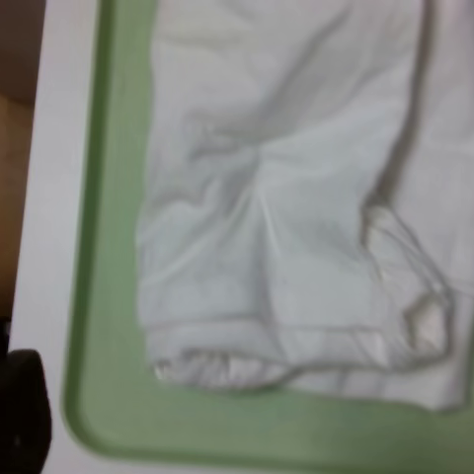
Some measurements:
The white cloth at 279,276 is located 166 millimeters from the end effector's fingertips.
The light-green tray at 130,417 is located 208 millimeters from the end effector's fingertips.
